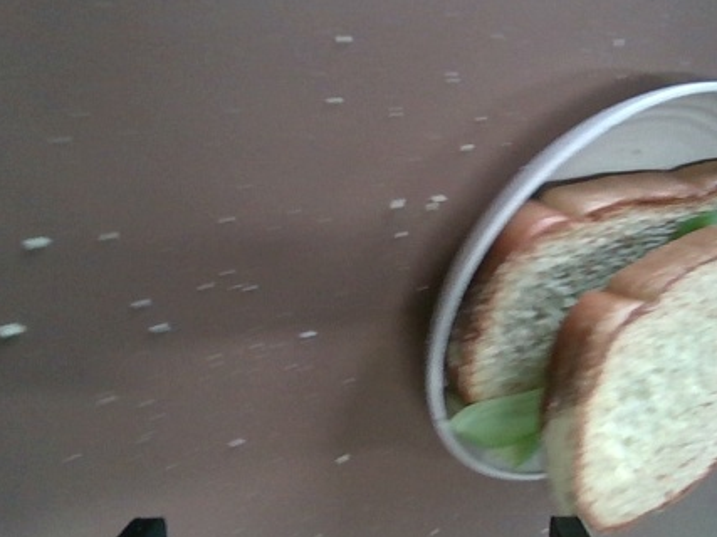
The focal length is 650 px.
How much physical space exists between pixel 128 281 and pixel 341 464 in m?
0.138

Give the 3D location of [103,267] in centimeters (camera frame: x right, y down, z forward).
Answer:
(-8.0, 0.0, 20.9)

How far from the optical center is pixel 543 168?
227 mm

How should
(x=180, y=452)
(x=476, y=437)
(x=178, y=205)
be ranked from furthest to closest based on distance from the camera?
(x=476, y=437) > (x=180, y=452) > (x=178, y=205)

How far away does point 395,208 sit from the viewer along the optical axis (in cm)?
23.7

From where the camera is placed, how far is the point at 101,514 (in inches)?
10.25

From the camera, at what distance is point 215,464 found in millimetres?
270

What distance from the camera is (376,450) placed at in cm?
30.4

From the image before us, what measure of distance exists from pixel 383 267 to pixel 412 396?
7.5cm

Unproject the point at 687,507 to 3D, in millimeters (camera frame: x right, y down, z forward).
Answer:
(252, 184, 476)

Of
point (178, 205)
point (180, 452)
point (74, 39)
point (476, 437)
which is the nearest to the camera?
point (74, 39)

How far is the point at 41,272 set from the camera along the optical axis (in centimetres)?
20.3

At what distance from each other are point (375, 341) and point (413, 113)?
0.096 metres

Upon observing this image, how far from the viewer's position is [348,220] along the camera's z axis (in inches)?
9.15

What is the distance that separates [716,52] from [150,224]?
226 millimetres

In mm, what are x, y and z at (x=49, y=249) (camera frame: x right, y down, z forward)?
(-92, -6, 200)

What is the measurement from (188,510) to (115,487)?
0.118 ft

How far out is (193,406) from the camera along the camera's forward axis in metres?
0.251

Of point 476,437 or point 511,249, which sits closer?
point 511,249

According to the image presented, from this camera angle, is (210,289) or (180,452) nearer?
(210,289)

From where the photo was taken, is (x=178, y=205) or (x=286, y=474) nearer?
(x=178, y=205)

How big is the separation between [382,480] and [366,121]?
0.183m

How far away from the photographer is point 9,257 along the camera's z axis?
197mm
